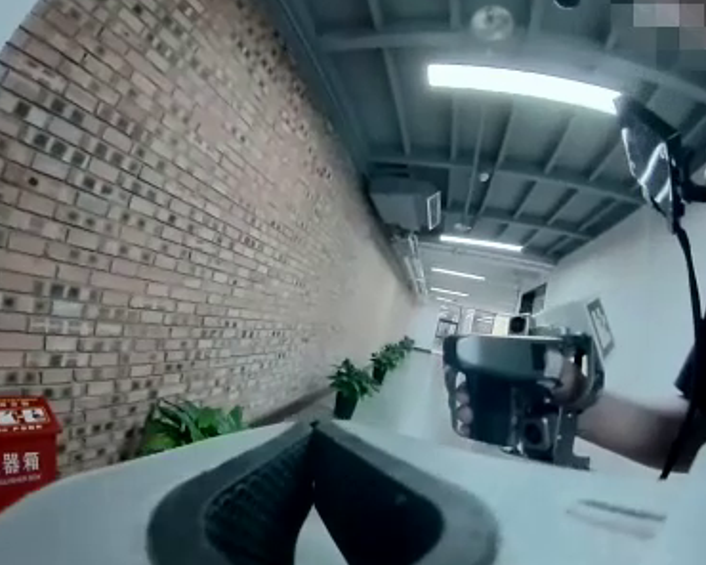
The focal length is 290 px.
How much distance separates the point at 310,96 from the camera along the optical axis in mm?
1783

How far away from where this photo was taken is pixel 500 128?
2.068 meters

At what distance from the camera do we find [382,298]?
5.009 m

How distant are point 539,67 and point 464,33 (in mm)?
457

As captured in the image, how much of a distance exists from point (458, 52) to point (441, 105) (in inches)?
22.30

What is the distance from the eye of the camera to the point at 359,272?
3.617 m

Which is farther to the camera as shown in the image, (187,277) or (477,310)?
(477,310)

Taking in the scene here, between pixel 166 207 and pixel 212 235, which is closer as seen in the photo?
pixel 166 207

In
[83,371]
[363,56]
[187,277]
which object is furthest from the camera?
[363,56]

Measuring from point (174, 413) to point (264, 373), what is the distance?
97.5 cm

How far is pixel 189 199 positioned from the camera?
1.095 m

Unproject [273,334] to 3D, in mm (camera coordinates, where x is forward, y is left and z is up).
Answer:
(1999, 566, -381)

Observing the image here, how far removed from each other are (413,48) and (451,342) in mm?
2042

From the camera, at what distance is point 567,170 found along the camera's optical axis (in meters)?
2.327

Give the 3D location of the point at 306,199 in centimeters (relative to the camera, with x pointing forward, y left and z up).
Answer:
(203.6, 33.2, 60.9)

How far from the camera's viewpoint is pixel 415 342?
5.218 meters

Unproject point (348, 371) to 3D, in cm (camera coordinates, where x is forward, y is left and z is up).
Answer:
(281.6, 3.7, -88.8)

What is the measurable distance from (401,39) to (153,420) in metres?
2.388

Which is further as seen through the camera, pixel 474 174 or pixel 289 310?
pixel 474 174

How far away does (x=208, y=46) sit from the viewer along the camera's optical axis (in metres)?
0.952

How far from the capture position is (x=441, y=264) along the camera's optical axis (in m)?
4.909

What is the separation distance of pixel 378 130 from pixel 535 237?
265.9 centimetres

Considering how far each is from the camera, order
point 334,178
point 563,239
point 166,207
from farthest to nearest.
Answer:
point 563,239, point 334,178, point 166,207
